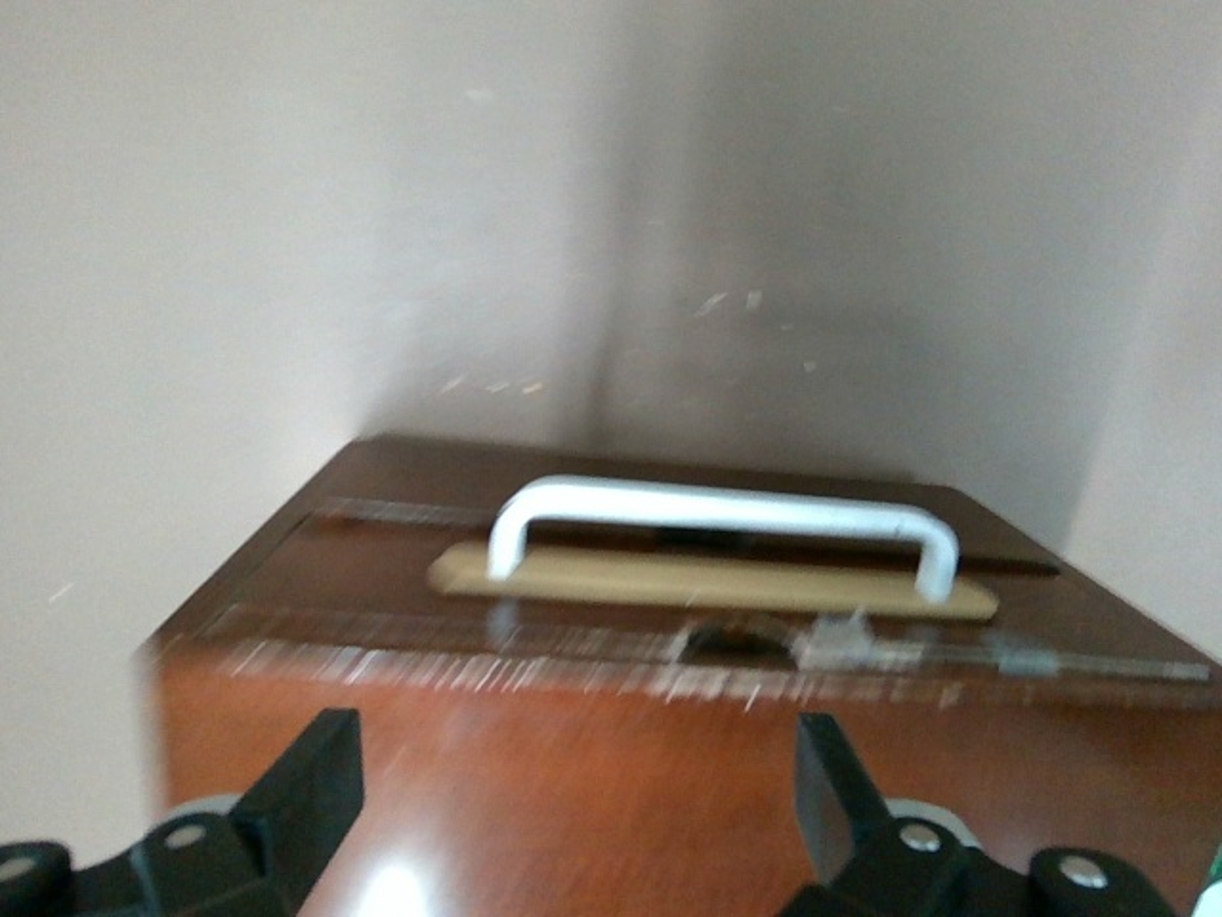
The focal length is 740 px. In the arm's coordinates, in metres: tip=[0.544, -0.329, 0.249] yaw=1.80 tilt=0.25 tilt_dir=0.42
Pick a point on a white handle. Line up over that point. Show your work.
White handle: pixel (548, 497)
Spot straight below the gripper: (573, 550)
Gap right in the image ≈ -0.007 m
Gap up in the image ≈ 0.022 m
Image right, in the arm's axes = (cos(yaw), sin(yaw)) = (cos(1.80), sin(1.80)) = (-0.227, 0.974)
Image up, in the arm's axes = (-sin(yaw), cos(yaw)) = (-0.974, -0.227)
Move = gap right × image right + gap up × image up = -0.007 × (-0.227, 0.974) + 0.022 × (-0.974, -0.227) = (-0.020, -0.012) m
Target = tip + move = (0.544, -0.329) + (-0.020, -0.012) = (0.524, -0.341) m
Length of the move = √((-0.020)² + (-0.012)²) = 0.023 m
Lined up to begin with (within 0.02 m)? 0.023 ≥ 0.02, so no
